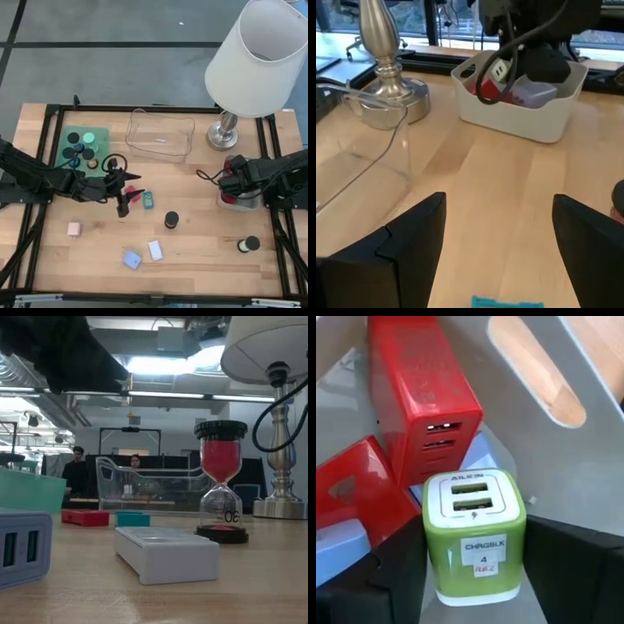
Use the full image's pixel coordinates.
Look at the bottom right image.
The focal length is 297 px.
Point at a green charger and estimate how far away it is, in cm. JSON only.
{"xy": [472, 534], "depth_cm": 8.9}
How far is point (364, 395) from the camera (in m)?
0.148
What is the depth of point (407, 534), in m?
0.084
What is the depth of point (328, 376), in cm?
14.2
